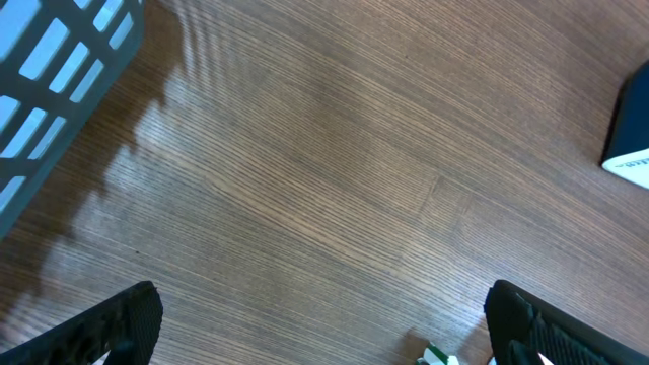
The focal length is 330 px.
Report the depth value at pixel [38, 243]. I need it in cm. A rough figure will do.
21 cm.
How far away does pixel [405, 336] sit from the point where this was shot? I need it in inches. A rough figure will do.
10 in.
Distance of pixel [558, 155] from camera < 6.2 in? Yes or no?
No.
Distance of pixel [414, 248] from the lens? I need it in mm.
272 mm.
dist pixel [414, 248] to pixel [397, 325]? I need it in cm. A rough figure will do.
6 cm.
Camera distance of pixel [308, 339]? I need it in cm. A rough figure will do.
25 cm.
